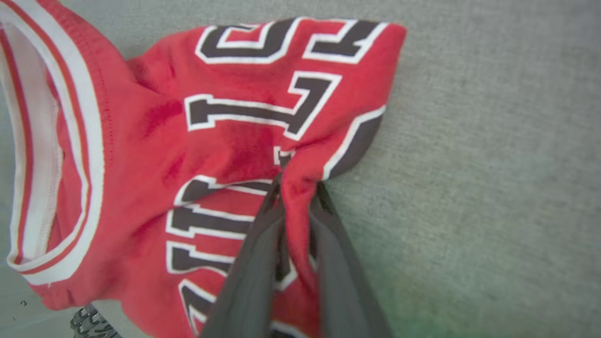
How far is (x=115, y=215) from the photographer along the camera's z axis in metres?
0.103

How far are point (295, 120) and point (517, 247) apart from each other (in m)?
0.089

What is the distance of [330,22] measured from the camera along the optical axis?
8.5cm

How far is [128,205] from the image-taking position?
0.100 m

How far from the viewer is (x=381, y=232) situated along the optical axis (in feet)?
0.291

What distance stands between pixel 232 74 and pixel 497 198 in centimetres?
10.7

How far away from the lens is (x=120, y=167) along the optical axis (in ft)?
0.333

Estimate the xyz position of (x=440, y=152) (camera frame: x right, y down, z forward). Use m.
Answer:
(0.053, -0.005, 0.086)

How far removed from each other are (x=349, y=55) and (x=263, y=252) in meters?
0.072

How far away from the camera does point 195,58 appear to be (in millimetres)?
92

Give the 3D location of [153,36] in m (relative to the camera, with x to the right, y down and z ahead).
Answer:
(-0.093, -0.083, 0.144)

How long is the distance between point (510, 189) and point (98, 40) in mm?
192

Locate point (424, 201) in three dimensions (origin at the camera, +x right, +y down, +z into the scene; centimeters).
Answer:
(4.7, 1.3, 8.6)

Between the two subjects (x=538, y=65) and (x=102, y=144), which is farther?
(x=102, y=144)

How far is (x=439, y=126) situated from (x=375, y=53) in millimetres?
37

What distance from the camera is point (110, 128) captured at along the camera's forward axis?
10.3 centimetres

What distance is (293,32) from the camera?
0.084 m

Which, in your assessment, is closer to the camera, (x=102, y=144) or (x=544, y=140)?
(x=544, y=140)

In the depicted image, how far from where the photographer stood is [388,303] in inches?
3.36

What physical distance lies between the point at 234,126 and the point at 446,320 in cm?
10.4
